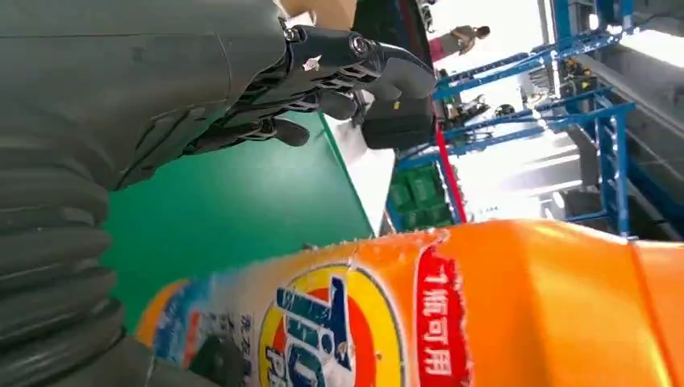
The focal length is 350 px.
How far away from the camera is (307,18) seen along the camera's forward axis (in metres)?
0.740

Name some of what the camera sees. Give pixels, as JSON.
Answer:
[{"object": "labelled bottle", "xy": [484, 315]}]

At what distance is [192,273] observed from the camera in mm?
399

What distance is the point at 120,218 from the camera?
0.335 metres

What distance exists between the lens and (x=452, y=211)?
226.5 centimetres
